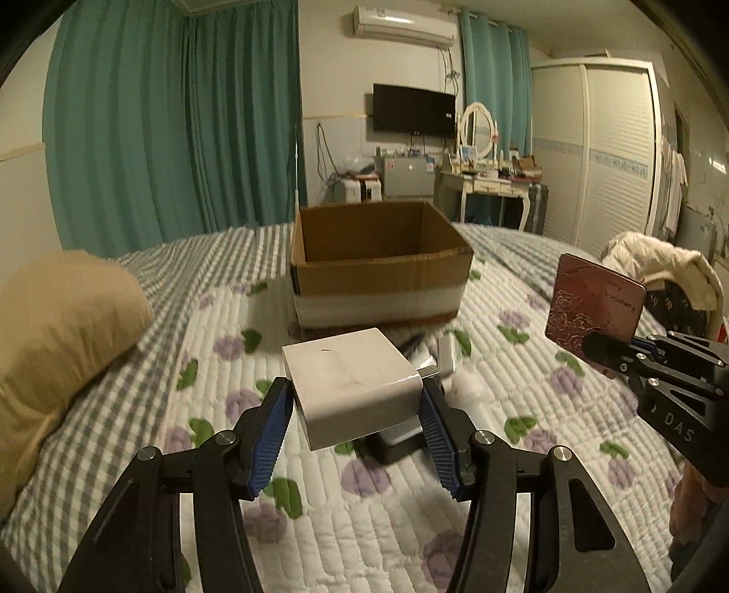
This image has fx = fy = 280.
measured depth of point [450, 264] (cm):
31.3
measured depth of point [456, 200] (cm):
206.4
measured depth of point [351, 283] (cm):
30.6
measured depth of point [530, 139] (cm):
201.8
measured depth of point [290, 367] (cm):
11.5
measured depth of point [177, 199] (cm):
156.1
